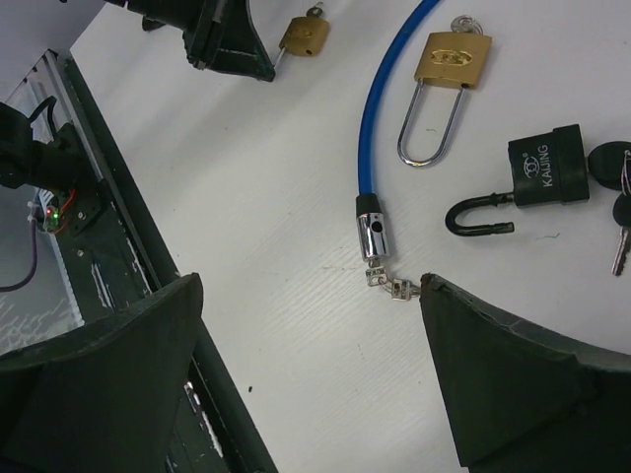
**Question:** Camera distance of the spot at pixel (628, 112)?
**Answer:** Approx. 29 centimetres

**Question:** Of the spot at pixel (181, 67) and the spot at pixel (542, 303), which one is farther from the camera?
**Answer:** The spot at pixel (181, 67)

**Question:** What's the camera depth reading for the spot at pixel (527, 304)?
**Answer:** Approx. 29 centimetres

